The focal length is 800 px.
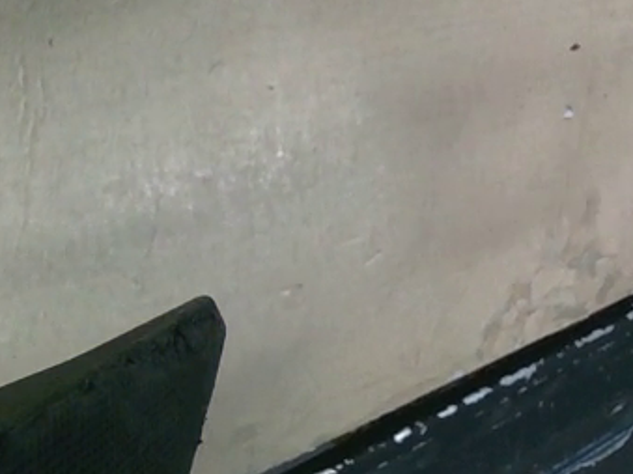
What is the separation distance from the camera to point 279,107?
0.246 meters

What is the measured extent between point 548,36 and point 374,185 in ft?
0.285

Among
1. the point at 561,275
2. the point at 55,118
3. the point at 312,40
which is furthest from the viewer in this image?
the point at 561,275

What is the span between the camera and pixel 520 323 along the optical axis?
1.071 ft

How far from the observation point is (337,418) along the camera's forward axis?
29.6 cm

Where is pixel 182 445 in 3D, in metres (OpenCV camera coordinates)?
(-0.021, 0.034, 0.143)

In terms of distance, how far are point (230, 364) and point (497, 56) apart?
136mm

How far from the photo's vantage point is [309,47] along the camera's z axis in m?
0.243

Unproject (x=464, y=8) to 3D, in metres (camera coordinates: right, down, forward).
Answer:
(0.049, -0.077, 0.262)

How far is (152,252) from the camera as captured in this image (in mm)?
244

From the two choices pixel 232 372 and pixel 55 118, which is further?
pixel 232 372

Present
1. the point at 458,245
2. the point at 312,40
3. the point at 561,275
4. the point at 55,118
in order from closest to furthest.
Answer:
the point at 55,118 → the point at 312,40 → the point at 458,245 → the point at 561,275

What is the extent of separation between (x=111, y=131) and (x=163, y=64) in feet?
0.073

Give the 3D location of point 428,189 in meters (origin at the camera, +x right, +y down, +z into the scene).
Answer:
(0.039, -0.017, 0.281)

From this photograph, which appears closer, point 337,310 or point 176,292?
point 176,292

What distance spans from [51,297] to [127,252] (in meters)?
0.022

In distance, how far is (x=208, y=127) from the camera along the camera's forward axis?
23.8 cm

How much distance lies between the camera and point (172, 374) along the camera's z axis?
0.455ft

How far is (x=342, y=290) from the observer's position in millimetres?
279

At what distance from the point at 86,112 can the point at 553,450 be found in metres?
0.246

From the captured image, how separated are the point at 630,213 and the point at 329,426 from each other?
6.21 inches

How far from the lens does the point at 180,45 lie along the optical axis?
0.745 ft

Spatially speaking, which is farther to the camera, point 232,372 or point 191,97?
point 232,372
